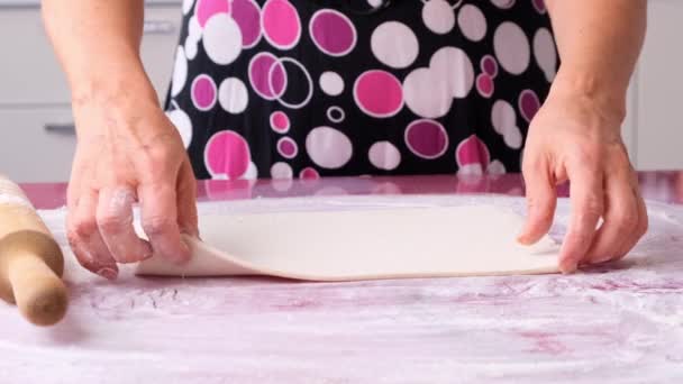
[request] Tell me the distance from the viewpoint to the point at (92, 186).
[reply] about 38.5 in
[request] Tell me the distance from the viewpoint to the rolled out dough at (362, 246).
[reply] about 41.0 in
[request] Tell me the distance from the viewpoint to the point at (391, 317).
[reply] about 34.8 in
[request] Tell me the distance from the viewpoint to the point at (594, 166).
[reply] about 39.3 in
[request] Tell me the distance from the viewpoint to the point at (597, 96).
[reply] about 42.2 in
